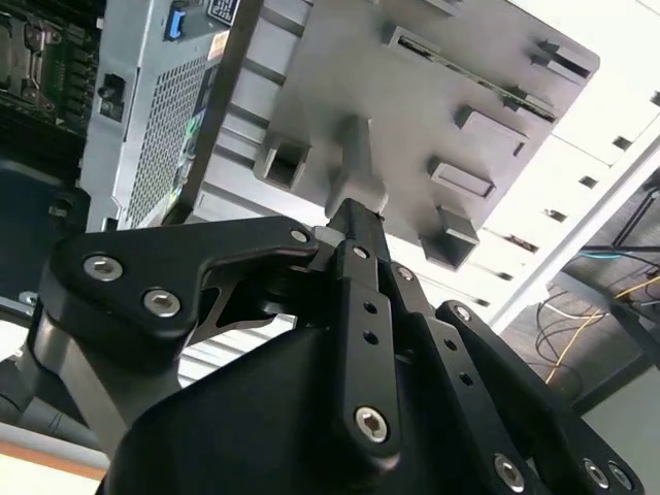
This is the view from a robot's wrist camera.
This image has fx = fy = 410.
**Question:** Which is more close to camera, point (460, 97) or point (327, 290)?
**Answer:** point (327, 290)

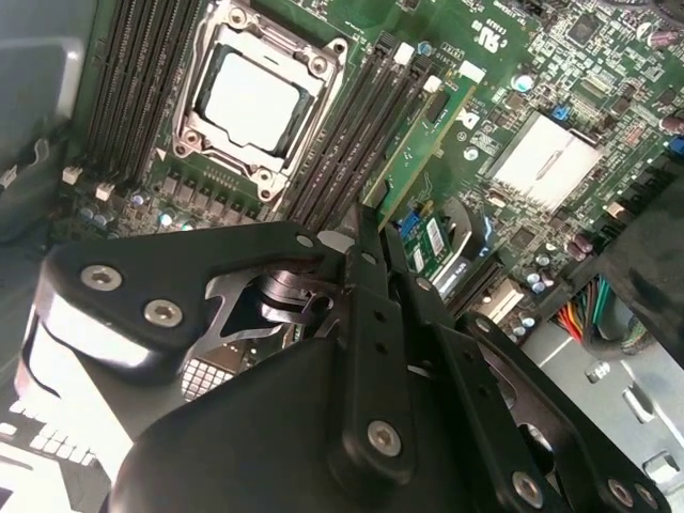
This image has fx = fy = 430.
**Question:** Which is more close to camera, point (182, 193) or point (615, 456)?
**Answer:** point (615, 456)

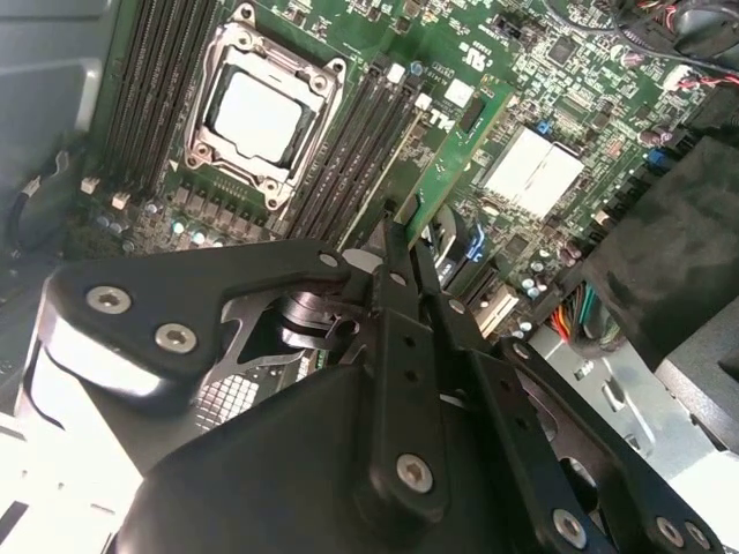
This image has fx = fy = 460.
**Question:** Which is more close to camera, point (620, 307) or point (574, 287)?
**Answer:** point (620, 307)

